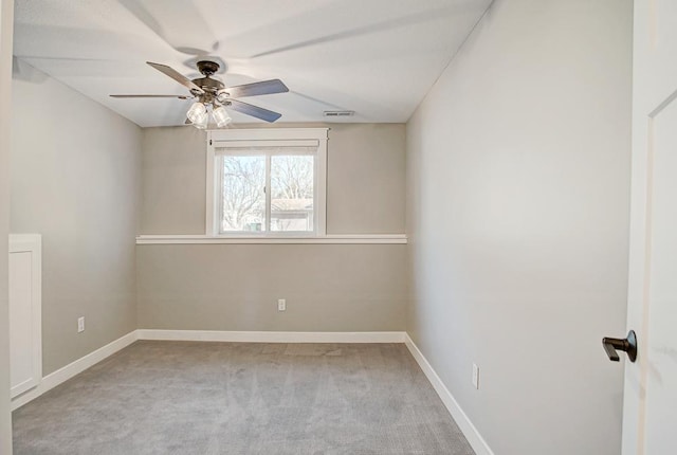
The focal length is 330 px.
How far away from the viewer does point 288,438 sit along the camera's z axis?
1933 mm

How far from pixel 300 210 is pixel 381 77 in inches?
67.8

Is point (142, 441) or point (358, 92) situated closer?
point (142, 441)

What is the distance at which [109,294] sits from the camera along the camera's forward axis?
3215mm

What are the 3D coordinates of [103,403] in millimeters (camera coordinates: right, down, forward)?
(-1653, 1237, 2305)

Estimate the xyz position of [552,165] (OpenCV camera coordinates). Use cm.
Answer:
(80, -23, 122)

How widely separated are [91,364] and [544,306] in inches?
140

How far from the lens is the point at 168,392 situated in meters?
2.48

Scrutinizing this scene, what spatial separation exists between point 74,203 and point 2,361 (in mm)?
2340

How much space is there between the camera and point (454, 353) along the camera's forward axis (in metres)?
2.19

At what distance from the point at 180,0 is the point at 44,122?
64.5 inches

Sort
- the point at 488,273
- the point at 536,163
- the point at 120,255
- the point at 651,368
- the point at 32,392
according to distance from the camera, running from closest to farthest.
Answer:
the point at 651,368, the point at 536,163, the point at 488,273, the point at 32,392, the point at 120,255

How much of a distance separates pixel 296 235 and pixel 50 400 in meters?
2.38

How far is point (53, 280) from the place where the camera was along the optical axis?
8.39ft

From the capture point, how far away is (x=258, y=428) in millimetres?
2035

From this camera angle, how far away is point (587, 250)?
1049mm

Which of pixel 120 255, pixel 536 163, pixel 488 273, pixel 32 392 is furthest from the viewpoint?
pixel 120 255

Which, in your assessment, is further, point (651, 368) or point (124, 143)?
point (124, 143)

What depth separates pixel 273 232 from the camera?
3746 mm

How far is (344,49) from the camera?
2.13 metres

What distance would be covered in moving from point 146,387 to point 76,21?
2.50m

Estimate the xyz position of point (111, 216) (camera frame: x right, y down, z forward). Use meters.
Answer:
(-2.24, -0.11, 3.24)

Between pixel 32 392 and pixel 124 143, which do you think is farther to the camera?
pixel 124 143
